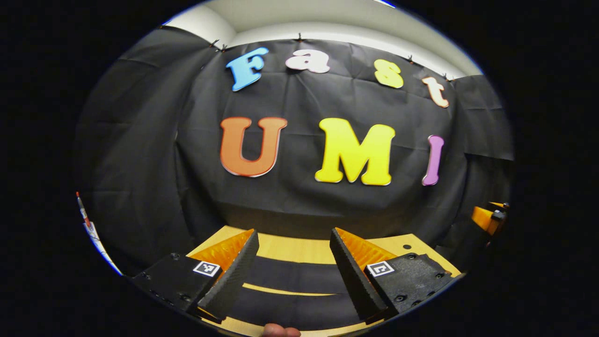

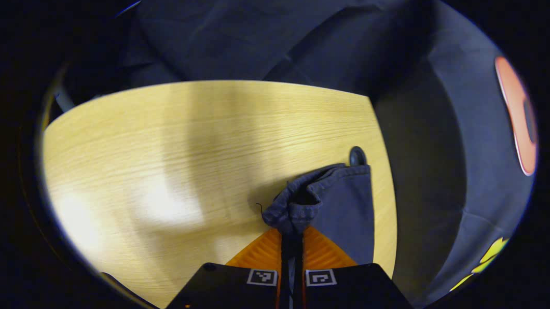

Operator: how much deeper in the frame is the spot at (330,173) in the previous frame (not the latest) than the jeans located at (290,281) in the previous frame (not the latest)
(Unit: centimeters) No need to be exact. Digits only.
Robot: 24
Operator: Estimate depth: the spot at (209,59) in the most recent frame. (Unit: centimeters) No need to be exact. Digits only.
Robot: 42
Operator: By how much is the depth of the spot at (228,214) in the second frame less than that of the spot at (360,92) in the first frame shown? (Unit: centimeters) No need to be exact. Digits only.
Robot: 42
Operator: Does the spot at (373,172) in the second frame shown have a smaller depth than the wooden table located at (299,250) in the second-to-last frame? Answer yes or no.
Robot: yes
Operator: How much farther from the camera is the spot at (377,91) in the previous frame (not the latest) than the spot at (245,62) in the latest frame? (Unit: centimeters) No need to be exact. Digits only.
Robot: 12
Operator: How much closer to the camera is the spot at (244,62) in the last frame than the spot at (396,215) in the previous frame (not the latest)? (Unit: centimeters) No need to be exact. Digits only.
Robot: 16
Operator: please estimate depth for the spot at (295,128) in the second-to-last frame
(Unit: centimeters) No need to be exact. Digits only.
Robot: 58
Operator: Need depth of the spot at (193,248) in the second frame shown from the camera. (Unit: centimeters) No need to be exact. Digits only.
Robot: 11
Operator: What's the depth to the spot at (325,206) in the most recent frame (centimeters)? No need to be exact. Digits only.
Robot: 18
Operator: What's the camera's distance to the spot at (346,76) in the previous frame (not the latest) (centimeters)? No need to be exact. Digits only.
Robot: 56
